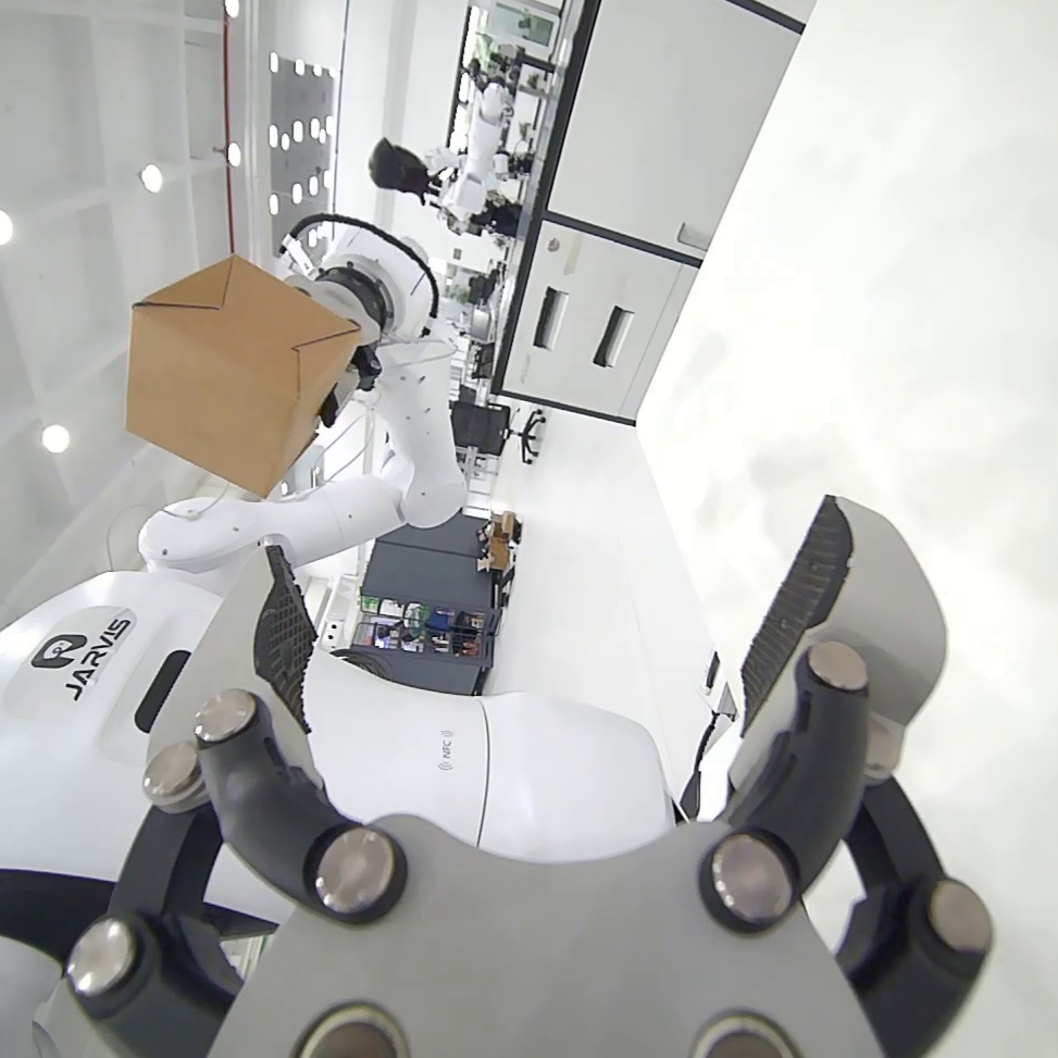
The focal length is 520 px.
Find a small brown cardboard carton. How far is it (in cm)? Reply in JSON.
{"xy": [235, 359], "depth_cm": 24.0}
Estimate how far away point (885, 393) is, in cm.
36.1
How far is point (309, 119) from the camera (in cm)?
594.3
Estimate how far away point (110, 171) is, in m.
4.52
